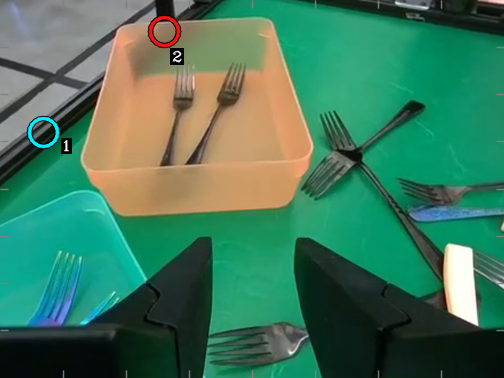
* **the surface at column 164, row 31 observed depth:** 42.8 cm.
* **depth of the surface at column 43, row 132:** 37.8 cm.
